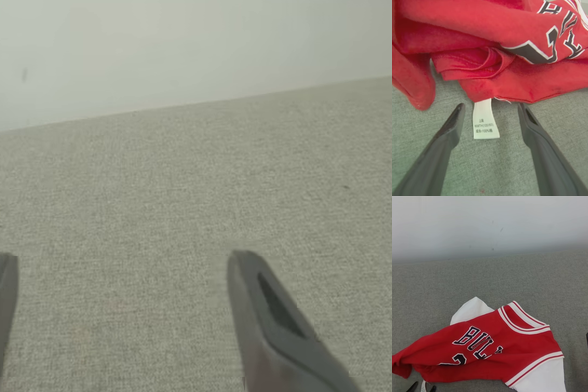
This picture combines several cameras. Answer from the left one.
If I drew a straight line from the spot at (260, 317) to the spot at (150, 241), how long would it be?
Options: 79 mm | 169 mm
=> 169 mm
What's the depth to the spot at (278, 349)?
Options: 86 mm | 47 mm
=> 86 mm
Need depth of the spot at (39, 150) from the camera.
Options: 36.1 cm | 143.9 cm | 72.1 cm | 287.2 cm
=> 36.1 cm
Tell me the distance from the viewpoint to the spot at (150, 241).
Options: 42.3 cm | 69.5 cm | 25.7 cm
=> 25.7 cm
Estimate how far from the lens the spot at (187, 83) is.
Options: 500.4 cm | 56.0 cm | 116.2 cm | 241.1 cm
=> 56.0 cm
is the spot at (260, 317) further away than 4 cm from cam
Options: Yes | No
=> Yes
